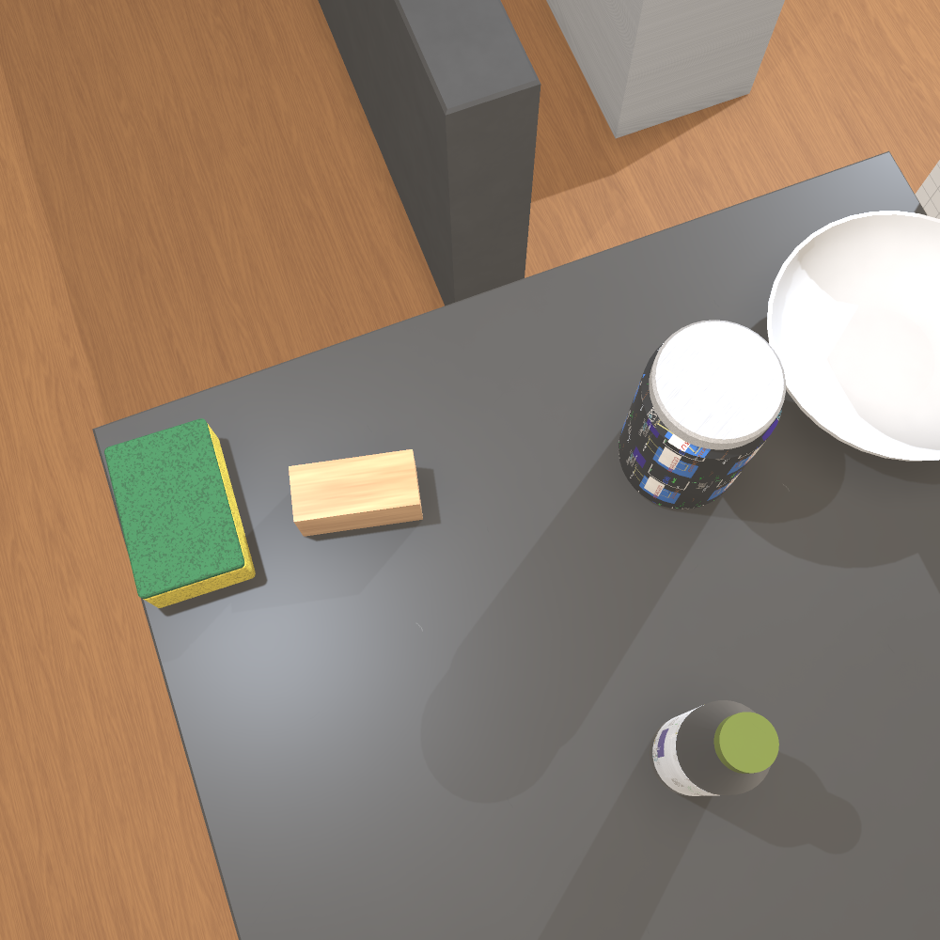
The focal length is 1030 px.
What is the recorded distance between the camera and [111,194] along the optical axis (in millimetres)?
1770

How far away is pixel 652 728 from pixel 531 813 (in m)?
0.10

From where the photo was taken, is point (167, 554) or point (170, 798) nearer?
point (167, 554)

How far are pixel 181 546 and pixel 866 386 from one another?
49.5 centimetres

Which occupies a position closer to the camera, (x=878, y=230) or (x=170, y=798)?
(x=878, y=230)

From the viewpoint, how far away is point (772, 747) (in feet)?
1.71

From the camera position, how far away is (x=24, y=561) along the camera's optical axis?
157.5 centimetres

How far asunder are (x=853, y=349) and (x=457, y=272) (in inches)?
31.93

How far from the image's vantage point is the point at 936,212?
3.035 ft

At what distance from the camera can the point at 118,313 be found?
1.70 meters

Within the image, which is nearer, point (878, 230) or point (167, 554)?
point (167, 554)

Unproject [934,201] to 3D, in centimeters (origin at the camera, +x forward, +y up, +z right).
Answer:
(92.2, 24.0, 41.5)

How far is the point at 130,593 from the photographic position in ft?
5.11

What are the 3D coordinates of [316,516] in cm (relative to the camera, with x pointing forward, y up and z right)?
(68.7, -3.1, -10.2)

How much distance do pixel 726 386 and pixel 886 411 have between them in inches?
7.95

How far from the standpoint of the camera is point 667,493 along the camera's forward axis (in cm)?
69.5

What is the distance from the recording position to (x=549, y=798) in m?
0.67
